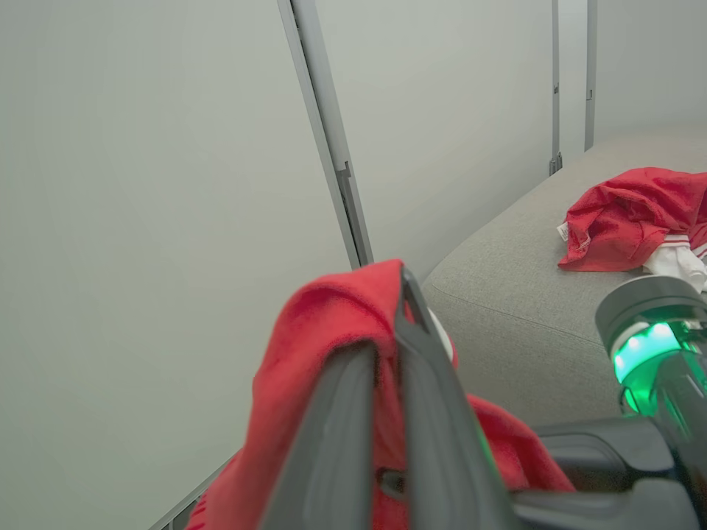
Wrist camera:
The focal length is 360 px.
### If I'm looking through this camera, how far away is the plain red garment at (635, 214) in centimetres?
40.5

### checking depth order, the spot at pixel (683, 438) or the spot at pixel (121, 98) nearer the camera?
spot at pixel (683, 438)

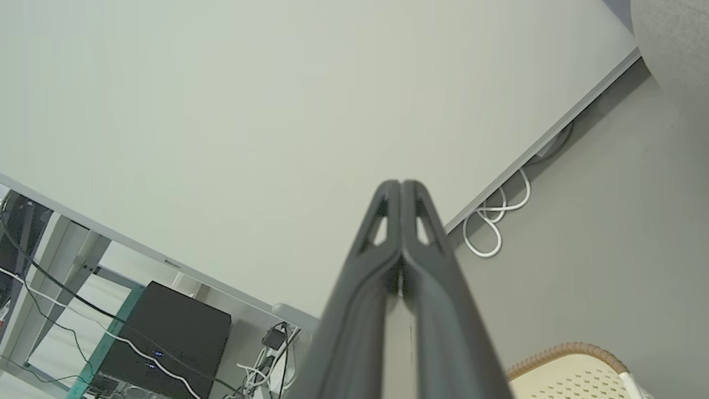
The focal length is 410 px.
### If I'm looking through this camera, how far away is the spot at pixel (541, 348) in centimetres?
61.6

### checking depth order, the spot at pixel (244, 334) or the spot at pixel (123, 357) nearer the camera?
spot at pixel (123, 357)

